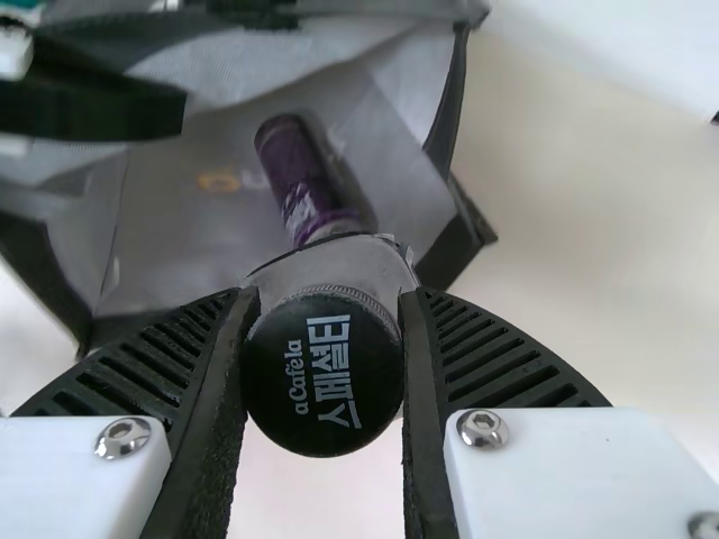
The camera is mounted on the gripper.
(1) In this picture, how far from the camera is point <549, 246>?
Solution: 14 in
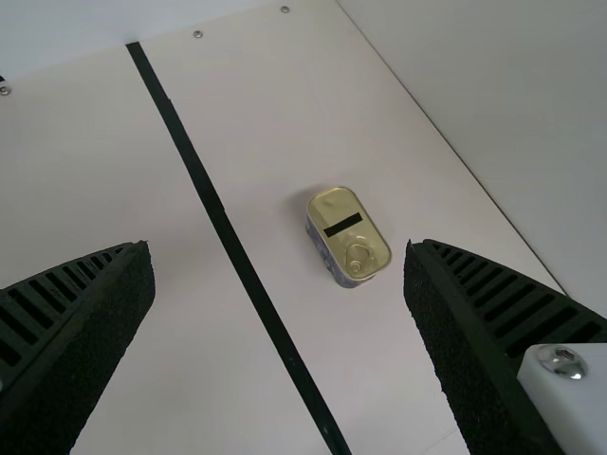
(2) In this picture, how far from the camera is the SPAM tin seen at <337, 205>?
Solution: 15 in
